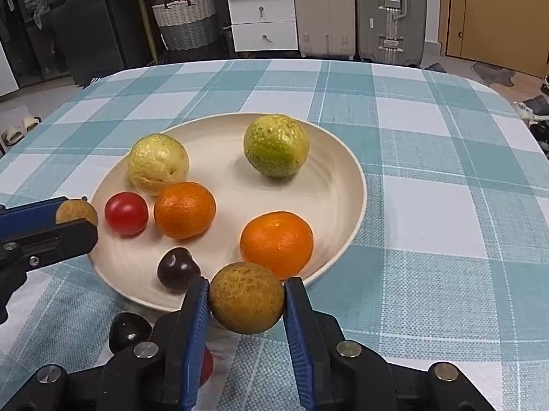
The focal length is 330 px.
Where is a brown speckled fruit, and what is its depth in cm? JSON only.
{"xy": [245, 295], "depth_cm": 10.9}
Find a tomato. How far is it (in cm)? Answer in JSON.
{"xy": [124, 212], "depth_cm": 21.2}
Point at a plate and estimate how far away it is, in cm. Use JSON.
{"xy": [325, 193], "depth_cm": 23.4}
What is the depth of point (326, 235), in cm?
20.3
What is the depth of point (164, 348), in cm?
7.9
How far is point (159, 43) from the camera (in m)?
2.32
